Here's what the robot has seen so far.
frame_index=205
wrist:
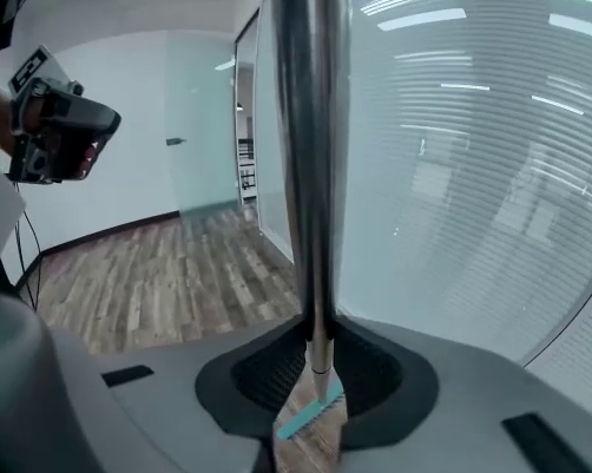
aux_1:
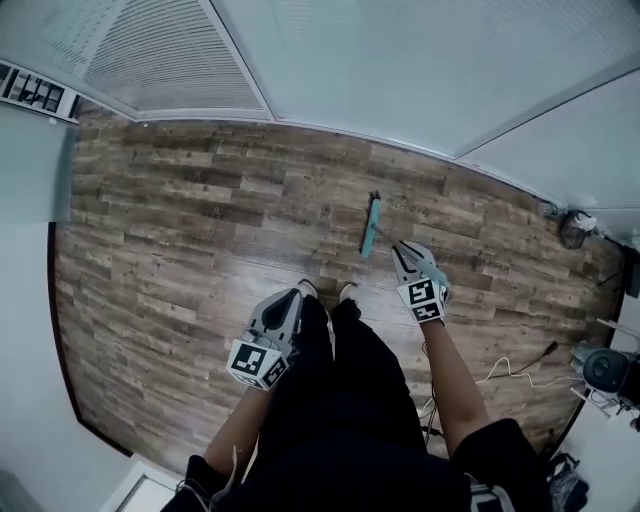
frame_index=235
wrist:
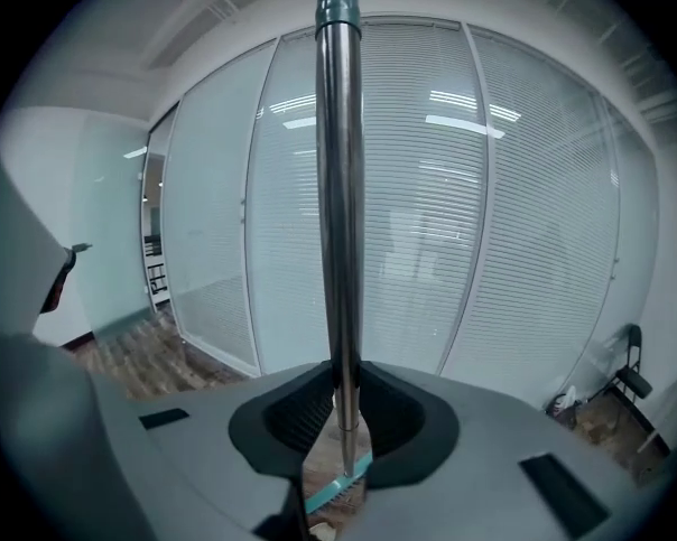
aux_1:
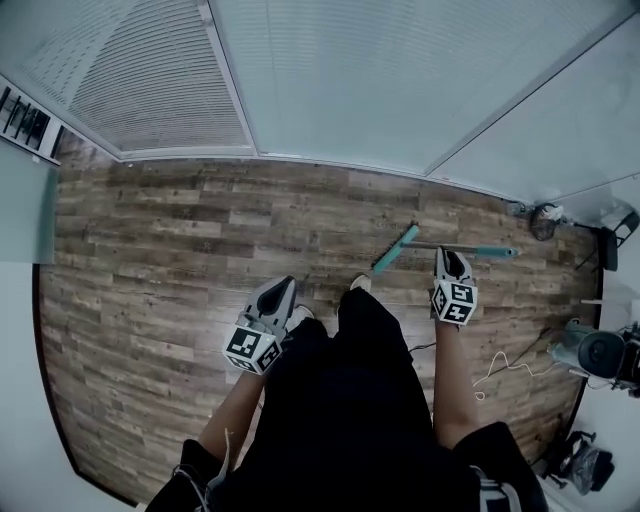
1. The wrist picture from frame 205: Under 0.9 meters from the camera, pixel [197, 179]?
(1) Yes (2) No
2
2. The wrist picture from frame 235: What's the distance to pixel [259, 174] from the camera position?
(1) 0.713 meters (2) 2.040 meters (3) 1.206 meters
1
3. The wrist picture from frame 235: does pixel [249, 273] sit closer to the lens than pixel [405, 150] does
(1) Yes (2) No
2
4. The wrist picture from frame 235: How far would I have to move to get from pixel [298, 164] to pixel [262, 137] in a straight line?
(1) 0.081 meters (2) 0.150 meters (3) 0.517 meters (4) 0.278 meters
4
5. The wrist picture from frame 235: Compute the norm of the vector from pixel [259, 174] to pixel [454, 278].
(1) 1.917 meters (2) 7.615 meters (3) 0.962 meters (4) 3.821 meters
3
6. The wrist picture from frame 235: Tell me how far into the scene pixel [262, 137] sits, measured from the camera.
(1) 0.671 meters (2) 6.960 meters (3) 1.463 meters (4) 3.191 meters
1
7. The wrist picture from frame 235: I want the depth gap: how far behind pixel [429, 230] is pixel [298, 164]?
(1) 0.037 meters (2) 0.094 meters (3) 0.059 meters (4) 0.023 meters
2
